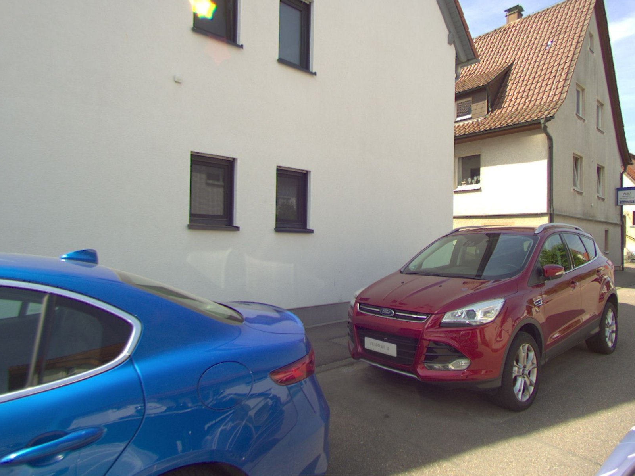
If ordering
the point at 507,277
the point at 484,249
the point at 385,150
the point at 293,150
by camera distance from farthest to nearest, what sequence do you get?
1. the point at 385,150
2. the point at 293,150
3. the point at 484,249
4. the point at 507,277

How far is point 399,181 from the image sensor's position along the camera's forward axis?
26.2ft

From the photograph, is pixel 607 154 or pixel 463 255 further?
pixel 607 154

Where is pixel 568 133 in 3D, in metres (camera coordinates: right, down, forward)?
(8.90, -3.57, 13.70)

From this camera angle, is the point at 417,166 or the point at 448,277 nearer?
the point at 448,277

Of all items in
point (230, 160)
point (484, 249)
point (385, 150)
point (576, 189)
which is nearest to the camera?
point (484, 249)

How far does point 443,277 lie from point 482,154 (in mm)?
11825

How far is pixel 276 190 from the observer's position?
6273 mm

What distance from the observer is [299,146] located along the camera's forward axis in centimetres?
640

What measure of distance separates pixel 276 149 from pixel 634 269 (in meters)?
19.6

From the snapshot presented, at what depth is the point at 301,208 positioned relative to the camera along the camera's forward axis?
21.7ft

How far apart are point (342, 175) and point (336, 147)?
486 millimetres

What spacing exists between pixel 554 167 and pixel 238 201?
37.4ft

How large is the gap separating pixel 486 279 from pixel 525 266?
1.55 feet

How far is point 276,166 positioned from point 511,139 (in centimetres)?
1070

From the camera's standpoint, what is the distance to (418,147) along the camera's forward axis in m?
8.35

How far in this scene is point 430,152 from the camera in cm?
864

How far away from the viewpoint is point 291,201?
6.48 metres

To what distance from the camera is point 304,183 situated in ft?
21.5

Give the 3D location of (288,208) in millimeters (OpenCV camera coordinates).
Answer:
(-471, -466, 6460)

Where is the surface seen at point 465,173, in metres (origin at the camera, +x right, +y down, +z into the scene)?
(6.99, -2.94, 18.40)

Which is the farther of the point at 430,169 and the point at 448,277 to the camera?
the point at 430,169

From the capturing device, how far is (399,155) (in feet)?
26.1
